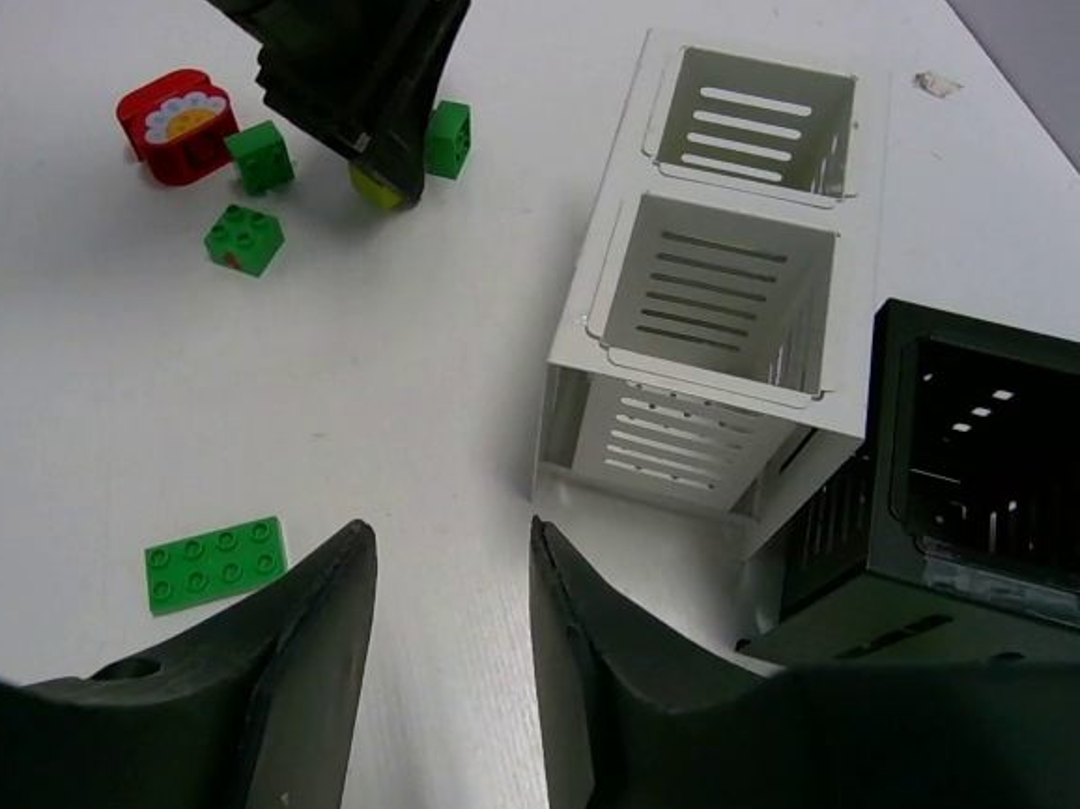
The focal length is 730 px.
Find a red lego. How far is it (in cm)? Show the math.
Pixel: (176, 120)
Edges: (157, 78), (207, 172)
Span in the image = √((207 − 157)² + (172 − 78)²) = 106 px
Physical span ≈ 6.7 cm
Distance = focal length × physical span ÷ span in the image = 730 × 6.7 ÷ 106 = 46.1 cm
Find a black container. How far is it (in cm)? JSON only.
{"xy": [937, 550], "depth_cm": 21.9}
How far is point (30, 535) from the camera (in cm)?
36.1
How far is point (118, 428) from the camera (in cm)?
38.6
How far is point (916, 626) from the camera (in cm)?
24.3
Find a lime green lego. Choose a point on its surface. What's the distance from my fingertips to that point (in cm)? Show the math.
Where the fingertips would meet: pixel (451, 539), depth ≈ 14.9 cm
Lime green lego: pixel (210, 567), depth ≈ 34.4 cm
Ahead = object depth − fingertip depth = 34.4 − 14.9 = 19.5 cm
Right of the fingertips ≈ -12.2 cm
Down from the fingertips ≈ 3.5 cm
Straight-line distance = √(ahead² + right² + down²) = √(19.5² + (-12.2)² + 3.5²) = 23.3 cm
